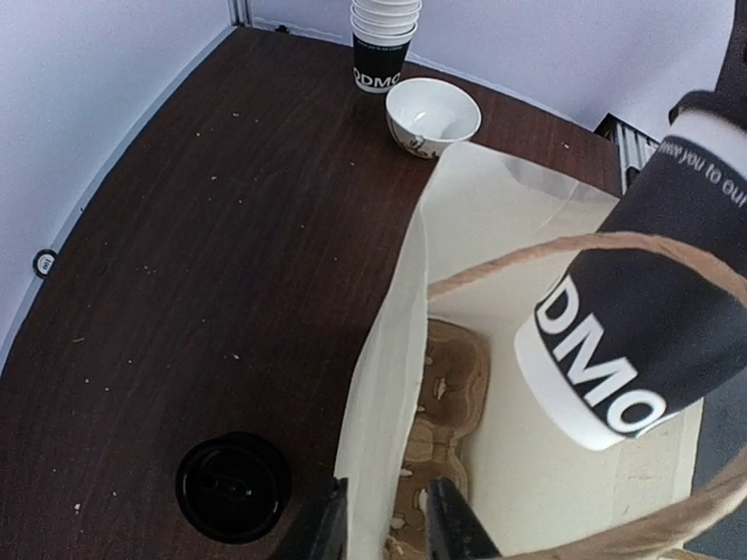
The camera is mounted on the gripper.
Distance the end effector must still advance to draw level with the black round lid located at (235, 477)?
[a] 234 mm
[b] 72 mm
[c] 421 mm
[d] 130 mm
[d] 130 mm
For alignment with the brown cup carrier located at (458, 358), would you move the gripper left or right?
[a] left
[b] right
[b] right
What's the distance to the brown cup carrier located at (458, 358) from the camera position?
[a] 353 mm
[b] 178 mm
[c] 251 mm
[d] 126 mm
[a] 353 mm
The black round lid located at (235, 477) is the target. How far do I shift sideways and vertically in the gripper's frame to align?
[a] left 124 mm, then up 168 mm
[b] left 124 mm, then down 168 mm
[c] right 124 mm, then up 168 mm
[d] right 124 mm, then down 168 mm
[b] left 124 mm, then down 168 mm
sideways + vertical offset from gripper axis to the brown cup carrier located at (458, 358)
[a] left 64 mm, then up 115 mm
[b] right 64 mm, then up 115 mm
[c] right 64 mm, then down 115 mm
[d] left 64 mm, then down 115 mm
[c] right 64 mm, then down 115 mm
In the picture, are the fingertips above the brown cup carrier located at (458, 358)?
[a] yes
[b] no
[b] no
